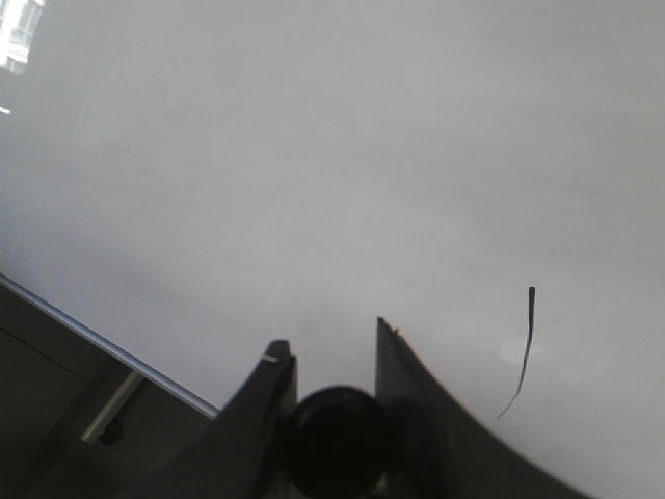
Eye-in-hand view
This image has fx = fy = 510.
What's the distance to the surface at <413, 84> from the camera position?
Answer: 274 mm
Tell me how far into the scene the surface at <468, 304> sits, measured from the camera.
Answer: 299 mm
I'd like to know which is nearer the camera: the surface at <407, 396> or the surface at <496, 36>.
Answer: the surface at <407, 396>
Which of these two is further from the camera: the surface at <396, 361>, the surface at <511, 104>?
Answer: the surface at <511, 104>
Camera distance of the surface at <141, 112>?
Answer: 395 mm
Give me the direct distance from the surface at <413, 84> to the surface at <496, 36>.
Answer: 47 mm
